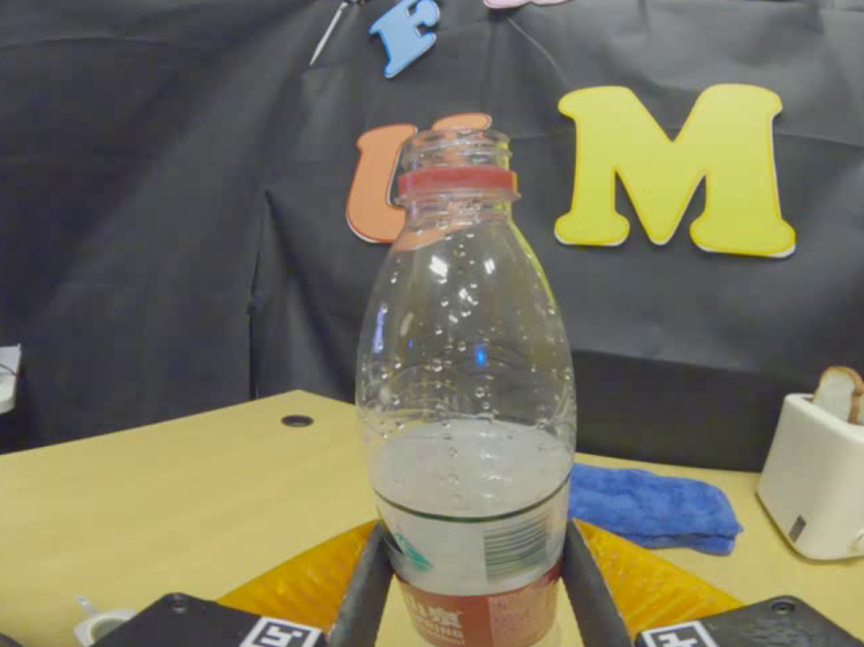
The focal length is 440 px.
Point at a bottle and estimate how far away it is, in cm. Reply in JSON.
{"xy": [464, 382], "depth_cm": 10.5}
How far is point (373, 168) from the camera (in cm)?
79.7
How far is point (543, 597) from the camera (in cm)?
12.9
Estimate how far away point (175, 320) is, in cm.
83.5
